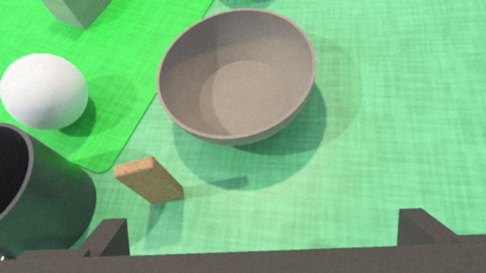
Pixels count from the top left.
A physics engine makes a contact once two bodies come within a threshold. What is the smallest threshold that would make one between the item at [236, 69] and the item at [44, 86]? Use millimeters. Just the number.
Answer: 62
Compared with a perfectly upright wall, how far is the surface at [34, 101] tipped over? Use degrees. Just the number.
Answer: 38
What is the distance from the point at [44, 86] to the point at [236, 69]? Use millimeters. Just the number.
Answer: 136
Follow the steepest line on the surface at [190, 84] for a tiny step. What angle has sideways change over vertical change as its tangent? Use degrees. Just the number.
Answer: 42
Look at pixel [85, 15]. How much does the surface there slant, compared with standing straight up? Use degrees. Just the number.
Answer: 0
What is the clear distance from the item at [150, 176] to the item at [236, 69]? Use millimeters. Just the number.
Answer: 26
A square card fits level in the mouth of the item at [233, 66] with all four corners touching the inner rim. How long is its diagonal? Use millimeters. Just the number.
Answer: 103
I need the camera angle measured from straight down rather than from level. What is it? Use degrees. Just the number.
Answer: 29
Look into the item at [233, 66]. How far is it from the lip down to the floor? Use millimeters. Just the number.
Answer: 34
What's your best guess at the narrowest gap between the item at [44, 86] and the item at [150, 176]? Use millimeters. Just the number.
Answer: 81
